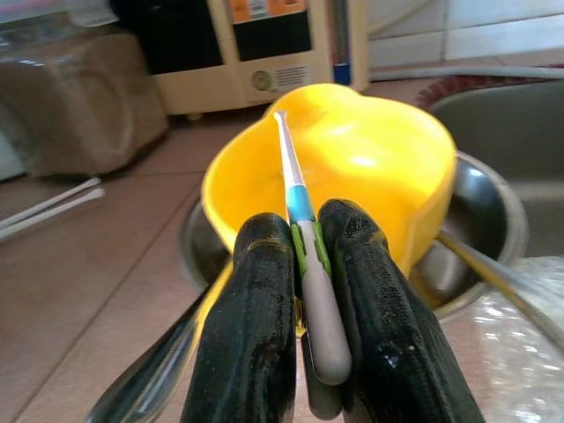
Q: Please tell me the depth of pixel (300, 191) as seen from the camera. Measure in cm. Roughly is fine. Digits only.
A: 11
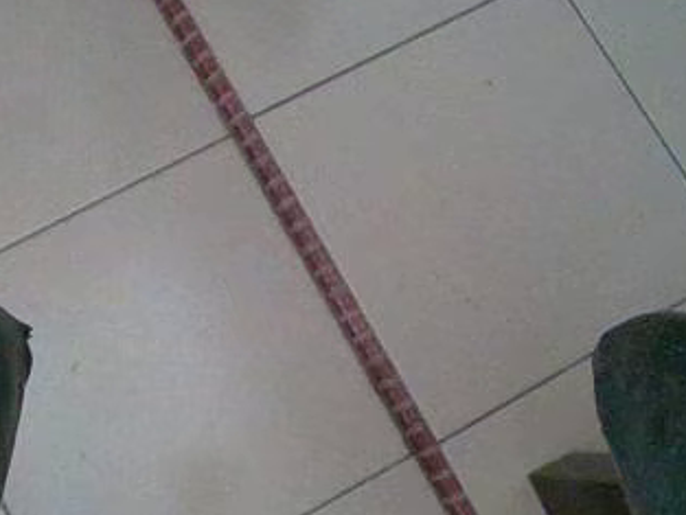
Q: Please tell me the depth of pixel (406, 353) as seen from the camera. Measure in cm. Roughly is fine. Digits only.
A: 73
